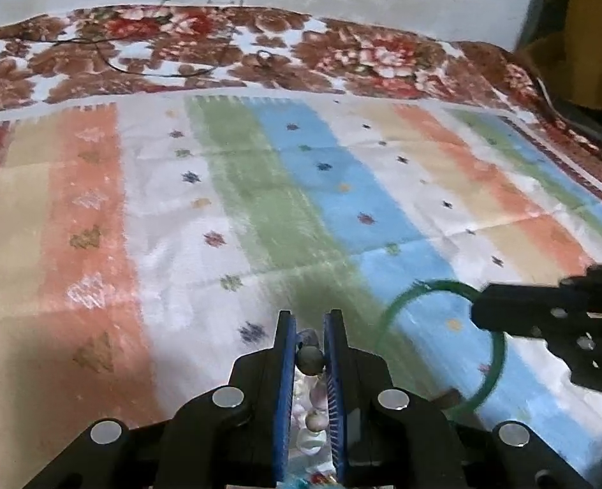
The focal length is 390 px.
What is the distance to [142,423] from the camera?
242 millimetres

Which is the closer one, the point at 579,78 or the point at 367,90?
the point at 367,90

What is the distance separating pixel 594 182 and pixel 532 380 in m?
0.748

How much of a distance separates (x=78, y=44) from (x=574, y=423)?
1057mm

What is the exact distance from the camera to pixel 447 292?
408mm

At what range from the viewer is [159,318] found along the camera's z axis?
1.034 feet

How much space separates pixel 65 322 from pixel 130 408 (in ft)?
0.326

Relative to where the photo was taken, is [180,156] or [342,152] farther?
[342,152]

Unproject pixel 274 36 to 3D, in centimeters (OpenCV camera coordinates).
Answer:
(-6.9, -52.4, 89.1)

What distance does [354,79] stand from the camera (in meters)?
0.895

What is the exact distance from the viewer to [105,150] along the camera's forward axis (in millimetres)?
472

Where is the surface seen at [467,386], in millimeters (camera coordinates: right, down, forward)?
(150, 130, 318)

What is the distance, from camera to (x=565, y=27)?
0.995m

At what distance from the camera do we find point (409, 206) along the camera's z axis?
0.517 meters

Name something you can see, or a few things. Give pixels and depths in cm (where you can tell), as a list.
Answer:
- pale bead bracelet [310, 361]
- striped cloth [238, 204]: 45.2 cm

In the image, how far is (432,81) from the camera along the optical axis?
993 millimetres

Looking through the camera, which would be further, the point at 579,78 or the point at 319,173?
the point at 579,78

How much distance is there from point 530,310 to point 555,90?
55.02 inches
